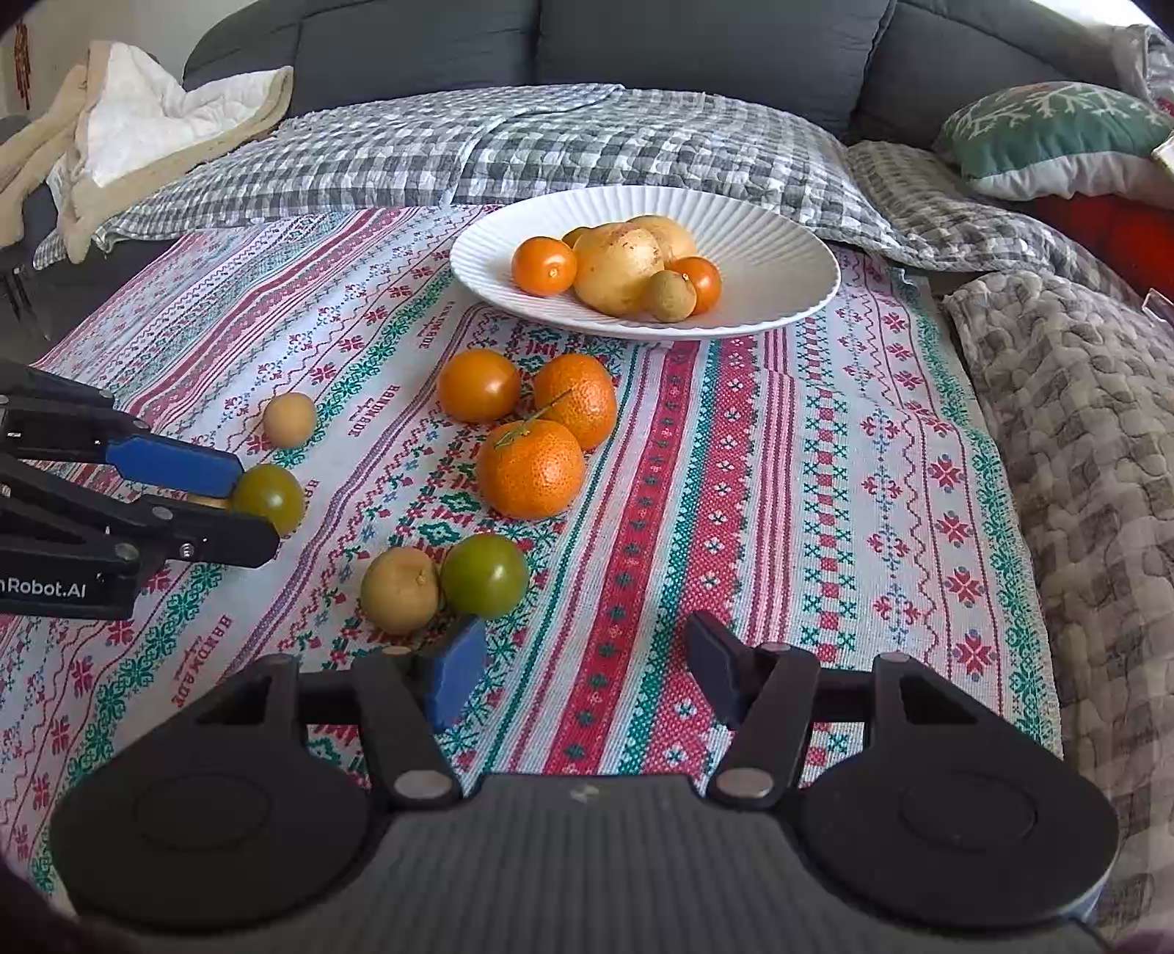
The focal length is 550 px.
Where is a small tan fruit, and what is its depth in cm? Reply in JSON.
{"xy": [670, 299], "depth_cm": 24.3}
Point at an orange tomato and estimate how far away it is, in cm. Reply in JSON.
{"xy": [544, 266], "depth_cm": 24.8}
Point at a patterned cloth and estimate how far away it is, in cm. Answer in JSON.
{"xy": [808, 481], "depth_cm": 20.6}
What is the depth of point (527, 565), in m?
0.18
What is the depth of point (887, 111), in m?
0.58
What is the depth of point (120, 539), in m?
0.10
